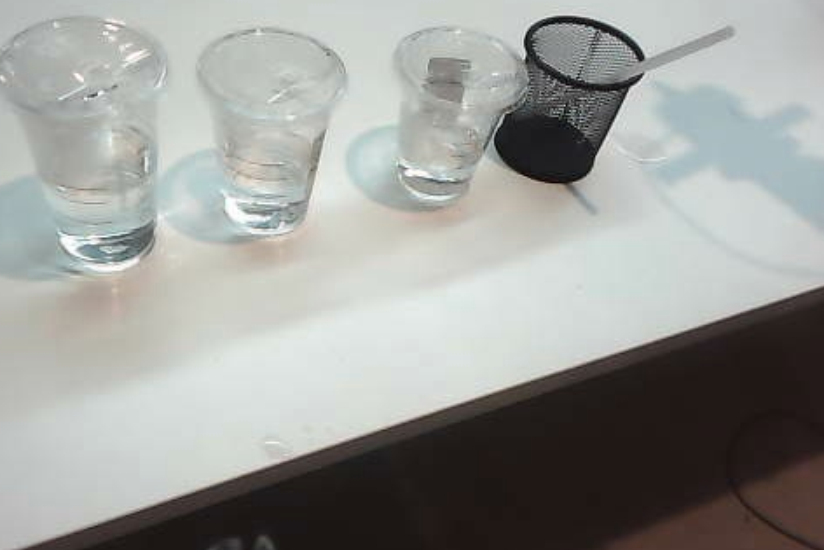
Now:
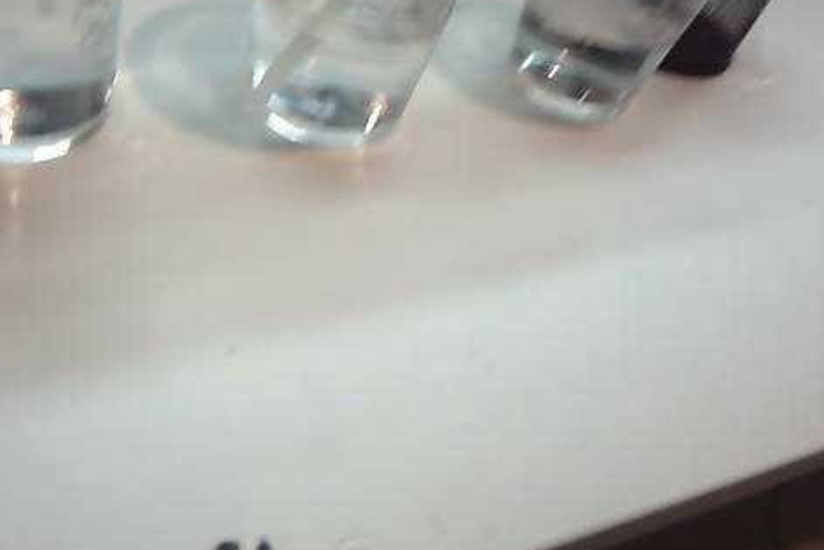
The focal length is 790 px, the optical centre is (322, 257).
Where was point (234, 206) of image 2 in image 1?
[223, 284]
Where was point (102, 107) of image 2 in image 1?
[152, 236]
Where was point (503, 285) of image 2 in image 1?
[363, 314]
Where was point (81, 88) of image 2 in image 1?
[142, 230]
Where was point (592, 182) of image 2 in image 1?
[427, 248]
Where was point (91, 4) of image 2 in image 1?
[143, 201]
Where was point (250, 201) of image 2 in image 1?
[231, 280]
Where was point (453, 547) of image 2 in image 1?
[318, 439]
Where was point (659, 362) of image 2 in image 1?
[441, 349]
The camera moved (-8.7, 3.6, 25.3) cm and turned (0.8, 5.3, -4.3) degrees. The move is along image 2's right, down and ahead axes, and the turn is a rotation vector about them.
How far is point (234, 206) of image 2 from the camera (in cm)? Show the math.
In image 1: (223, 284)
Lens distortion: small
Without the rotation = (223, 284) rotated by (-0.8, -5.3, 4.3) degrees = (145, 285)
Shift in x = 145 - 234 = -89 px
Pixels from centre = 145 - 322 = -177 px
Depth = (focal length · move right - pixels from centre · move ahead) / shift = (790 · (-8.7) - (-177) · 25.3) / (-89) = (-6873 - (-4478.1)) / (-89) = -2394.9 / (-89) = 26.9 cm
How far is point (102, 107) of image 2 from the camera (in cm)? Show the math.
In image 1: (152, 236)
Lens distortion: small
Without the rotation = (152, 236) rotated by (-0.8, -5.3, 4.3) degrees = (76, 231)
Shift in y = 231 - 107 = 124 px
Pixels from centre = 231 - 257 = -26 px
Depth = (focal length · move down - pixels from centre · move ahead) / shift = (790 · 3.6 - (-26) · 25.3) / 124 = (2844 - (-657.8)) / 124 = 3501.8 / 124 = 28.2 cm
